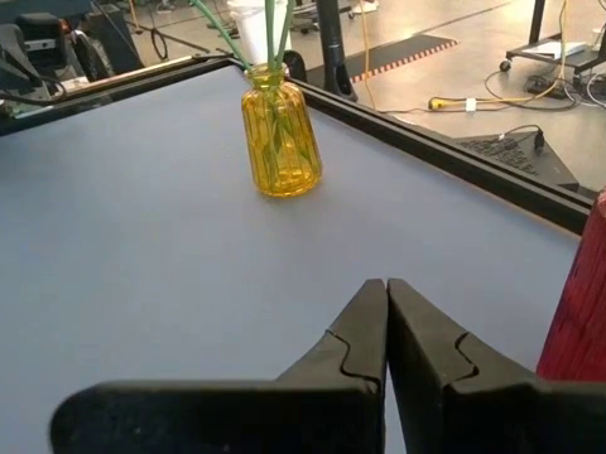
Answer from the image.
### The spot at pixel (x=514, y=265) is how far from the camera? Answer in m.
Along the camera's viewing axis, the spot at pixel (x=514, y=265) is 0.264 meters out.

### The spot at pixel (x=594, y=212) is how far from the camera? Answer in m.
Along the camera's viewing axis, the spot at pixel (x=594, y=212) is 0.145 meters out.

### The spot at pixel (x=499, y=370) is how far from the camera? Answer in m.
Along the camera's viewing axis, the spot at pixel (x=499, y=370) is 0.058 meters out.

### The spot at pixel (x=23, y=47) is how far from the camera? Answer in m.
Along the camera's viewing axis, the spot at pixel (x=23, y=47) is 0.486 meters out.

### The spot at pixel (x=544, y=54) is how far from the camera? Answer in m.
Along the camera's viewing axis, the spot at pixel (x=544, y=54) is 2.588 meters out.

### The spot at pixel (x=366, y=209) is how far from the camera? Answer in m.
Along the camera's viewing axis, the spot at pixel (x=366, y=209) is 0.343 meters out.

